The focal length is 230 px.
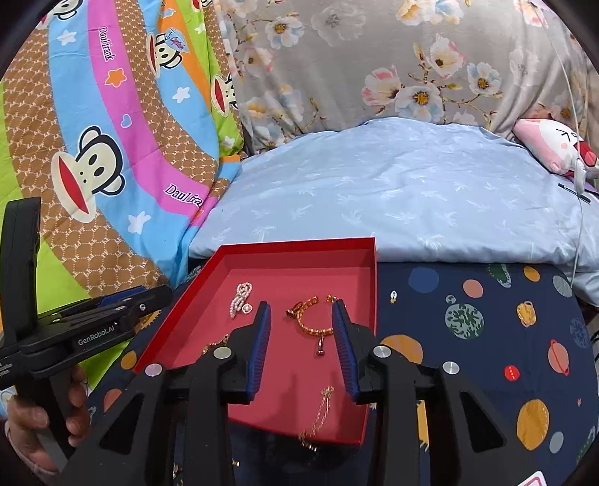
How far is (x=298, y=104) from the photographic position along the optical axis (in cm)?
92.2

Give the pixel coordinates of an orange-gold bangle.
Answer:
(313, 318)

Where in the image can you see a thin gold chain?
(320, 416)

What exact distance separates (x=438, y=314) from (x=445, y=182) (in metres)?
0.333

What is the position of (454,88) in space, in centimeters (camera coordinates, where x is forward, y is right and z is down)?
(63.6, 62.9, -64.2)

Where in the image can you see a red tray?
(371, 284)

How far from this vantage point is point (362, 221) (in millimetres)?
356

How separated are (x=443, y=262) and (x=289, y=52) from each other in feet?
3.223

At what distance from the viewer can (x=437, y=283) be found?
25.9 cm

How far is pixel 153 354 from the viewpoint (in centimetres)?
21.1

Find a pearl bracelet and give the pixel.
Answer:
[241,299]

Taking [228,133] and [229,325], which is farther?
[228,133]

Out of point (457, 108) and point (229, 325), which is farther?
point (457, 108)

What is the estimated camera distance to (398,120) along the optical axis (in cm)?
83.0

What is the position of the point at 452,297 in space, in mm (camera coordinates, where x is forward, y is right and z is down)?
(235, 188, 65)

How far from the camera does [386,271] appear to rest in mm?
299

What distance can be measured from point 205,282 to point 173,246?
0.466 ft

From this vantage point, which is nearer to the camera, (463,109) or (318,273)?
(318,273)

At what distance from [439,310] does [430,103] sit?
925 mm

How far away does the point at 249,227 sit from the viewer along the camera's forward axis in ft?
1.361

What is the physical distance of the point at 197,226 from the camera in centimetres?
46.0
